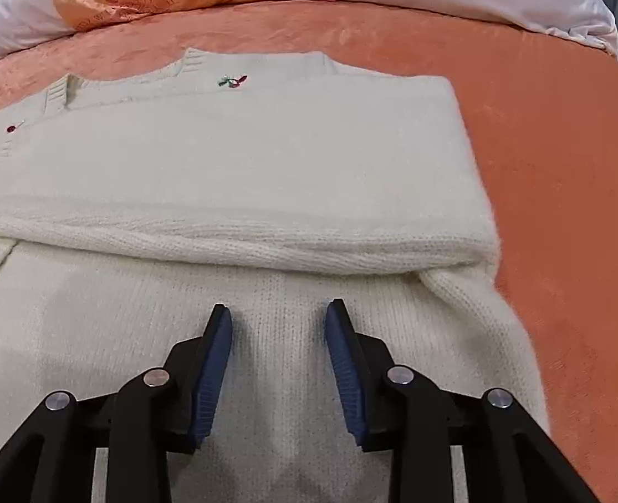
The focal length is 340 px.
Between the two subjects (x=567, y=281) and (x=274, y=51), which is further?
(x=274, y=51)

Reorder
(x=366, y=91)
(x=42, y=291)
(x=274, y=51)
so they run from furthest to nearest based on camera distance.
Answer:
(x=274, y=51) > (x=366, y=91) > (x=42, y=291)

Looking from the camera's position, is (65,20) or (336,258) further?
(65,20)

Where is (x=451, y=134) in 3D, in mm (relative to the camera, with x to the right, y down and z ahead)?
(79, -62, 167)

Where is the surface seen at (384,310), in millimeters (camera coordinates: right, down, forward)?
(28, 22, 123)

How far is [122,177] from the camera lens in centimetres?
15.2

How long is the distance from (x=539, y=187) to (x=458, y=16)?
1.722 feet

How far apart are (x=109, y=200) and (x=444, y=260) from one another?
0.149m

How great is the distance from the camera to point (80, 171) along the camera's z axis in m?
0.157

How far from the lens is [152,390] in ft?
0.230

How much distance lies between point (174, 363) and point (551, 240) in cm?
17.5

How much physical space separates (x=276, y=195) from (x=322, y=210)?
0.021m

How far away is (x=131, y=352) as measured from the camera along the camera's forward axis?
10.8 cm

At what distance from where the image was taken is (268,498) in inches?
3.24

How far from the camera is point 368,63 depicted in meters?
0.275

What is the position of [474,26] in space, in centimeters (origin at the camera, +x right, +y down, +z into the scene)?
(28.7, -36.3, 43.0)

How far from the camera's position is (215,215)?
132mm

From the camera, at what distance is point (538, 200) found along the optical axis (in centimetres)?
16.2

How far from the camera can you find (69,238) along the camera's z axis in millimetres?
127

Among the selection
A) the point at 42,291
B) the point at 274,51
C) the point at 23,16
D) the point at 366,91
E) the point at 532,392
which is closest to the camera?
the point at 532,392

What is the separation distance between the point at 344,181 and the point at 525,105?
22.6 cm

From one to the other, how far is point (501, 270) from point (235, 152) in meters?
0.138

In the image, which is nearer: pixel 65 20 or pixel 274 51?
pixel 274 51
